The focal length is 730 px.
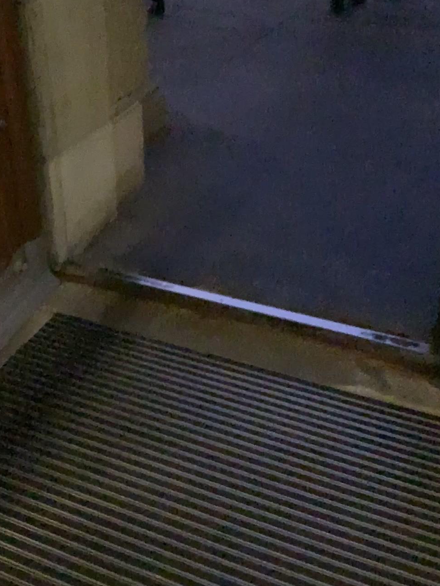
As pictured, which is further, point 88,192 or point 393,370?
point 88,192

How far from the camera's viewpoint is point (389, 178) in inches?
138

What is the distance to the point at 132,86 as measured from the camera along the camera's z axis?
2.97 m

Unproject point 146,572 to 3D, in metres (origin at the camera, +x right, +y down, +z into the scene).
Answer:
(-0.17, 0.63, 1.71)

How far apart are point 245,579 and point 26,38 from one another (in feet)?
5.39

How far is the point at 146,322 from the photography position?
2.51m

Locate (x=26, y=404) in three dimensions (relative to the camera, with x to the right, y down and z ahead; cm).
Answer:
(-57, 33, 216)

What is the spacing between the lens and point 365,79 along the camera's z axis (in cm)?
484

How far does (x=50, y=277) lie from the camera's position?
2615 millimetres

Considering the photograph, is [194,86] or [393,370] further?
[194,86]

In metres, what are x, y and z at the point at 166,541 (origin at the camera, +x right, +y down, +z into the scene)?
(-0.13, 0.59, 1.78)

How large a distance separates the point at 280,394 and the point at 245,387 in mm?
105

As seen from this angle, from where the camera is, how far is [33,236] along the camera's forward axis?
2507 millimetres

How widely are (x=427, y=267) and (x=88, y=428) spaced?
4.74 ft

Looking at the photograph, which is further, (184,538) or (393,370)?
(393,370)

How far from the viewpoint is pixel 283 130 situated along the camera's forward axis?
4.06 m

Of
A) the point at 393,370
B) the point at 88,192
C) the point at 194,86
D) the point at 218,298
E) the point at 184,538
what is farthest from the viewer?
the point at 194,86

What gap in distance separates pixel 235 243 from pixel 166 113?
163 cm

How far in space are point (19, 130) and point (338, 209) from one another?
1523 millimetres

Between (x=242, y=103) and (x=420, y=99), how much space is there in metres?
1.10

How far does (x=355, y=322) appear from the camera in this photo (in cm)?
245

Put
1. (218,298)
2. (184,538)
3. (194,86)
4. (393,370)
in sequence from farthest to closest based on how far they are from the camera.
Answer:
(194,86), (218,298), (393,370), (184,538)

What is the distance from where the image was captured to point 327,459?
202 centimetres
